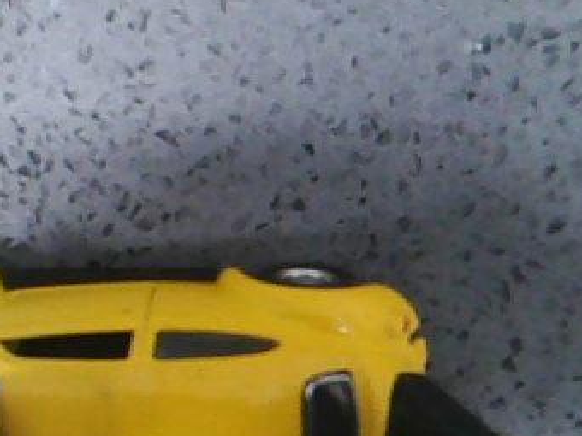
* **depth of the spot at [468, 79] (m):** 0.152
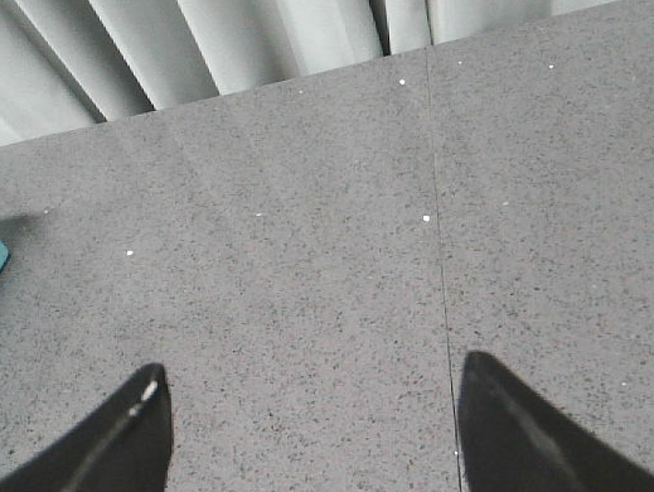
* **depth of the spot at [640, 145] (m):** 0.466
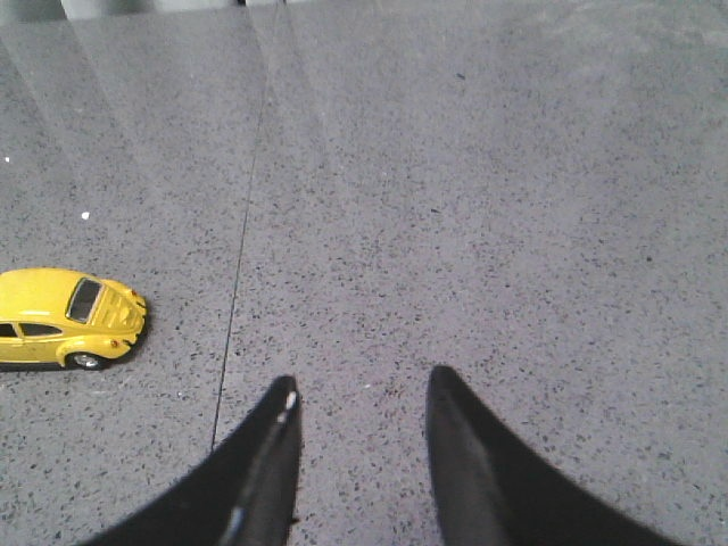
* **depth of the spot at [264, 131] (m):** 0.440
